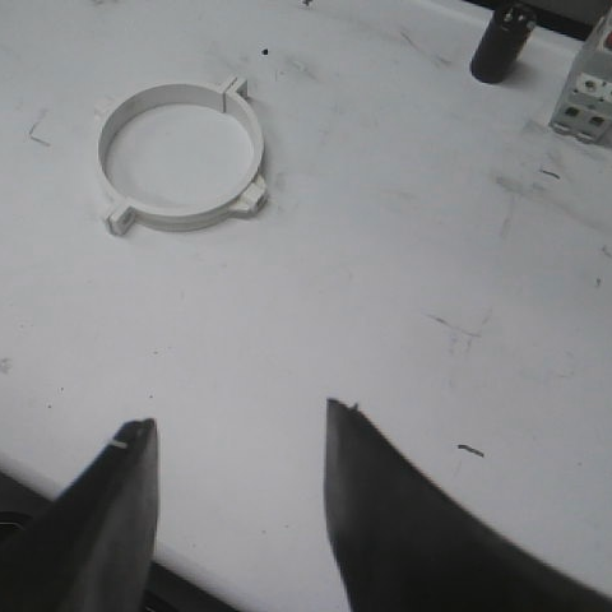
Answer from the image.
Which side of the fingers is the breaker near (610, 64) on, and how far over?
Right 0.246m.

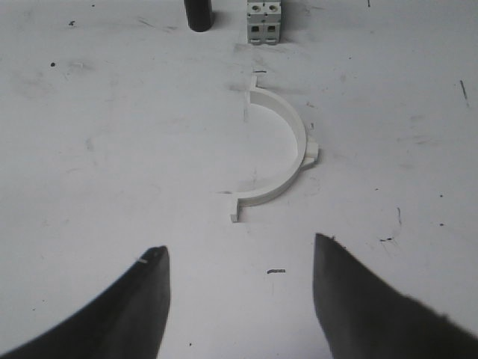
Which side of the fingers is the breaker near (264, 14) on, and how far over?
Right 0.024m.

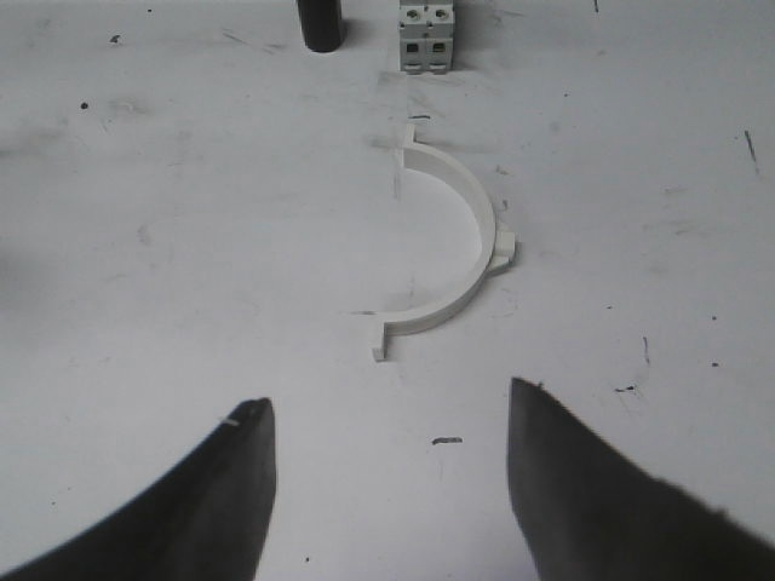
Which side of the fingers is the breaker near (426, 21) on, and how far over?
Right 0.022m.

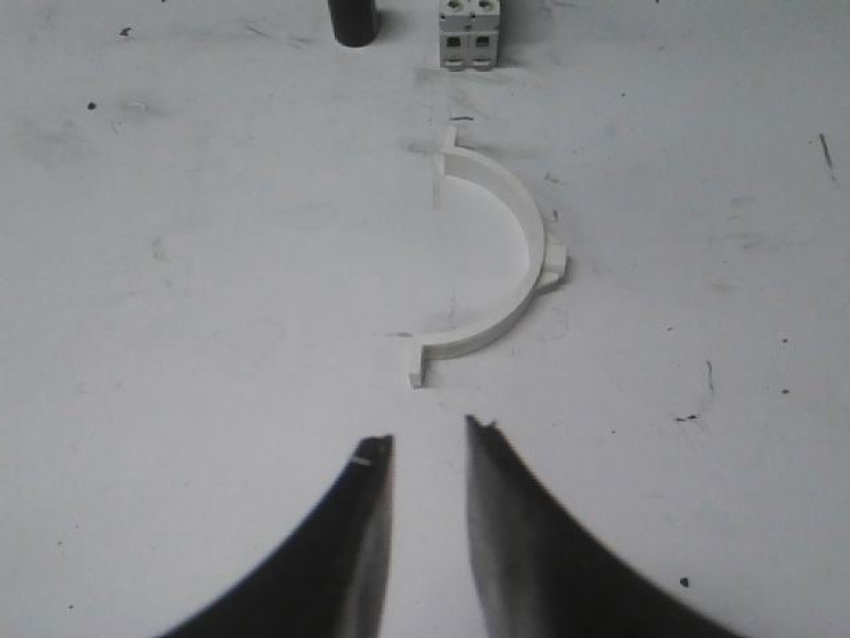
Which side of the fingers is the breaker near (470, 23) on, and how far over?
Right 0.024m.

